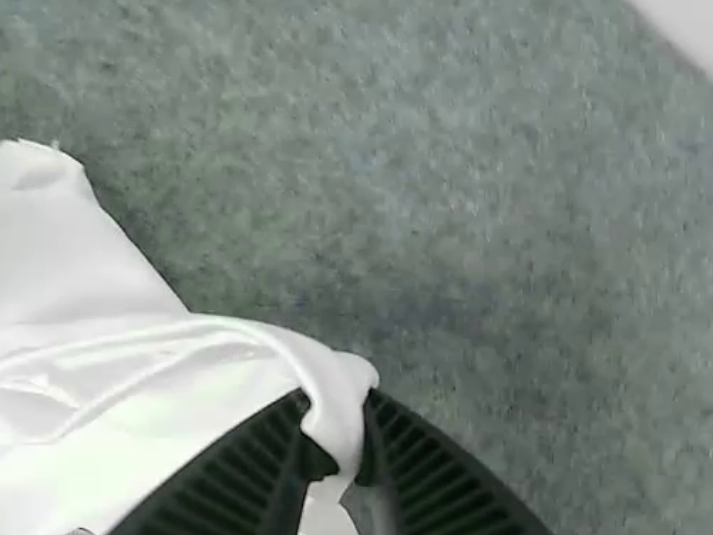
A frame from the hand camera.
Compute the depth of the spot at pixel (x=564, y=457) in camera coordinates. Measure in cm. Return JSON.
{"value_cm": 29.2}

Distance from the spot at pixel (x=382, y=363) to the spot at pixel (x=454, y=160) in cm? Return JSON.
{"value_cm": 9.9}

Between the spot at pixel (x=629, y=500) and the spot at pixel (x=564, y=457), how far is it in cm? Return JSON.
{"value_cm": 4.2}

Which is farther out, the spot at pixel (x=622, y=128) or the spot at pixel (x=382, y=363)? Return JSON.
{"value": "spot at pixel (x=622, y=128)"}

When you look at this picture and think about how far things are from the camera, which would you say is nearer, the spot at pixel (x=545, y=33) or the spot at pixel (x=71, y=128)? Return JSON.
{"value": "spot at pixel (x=71, y=128)"}

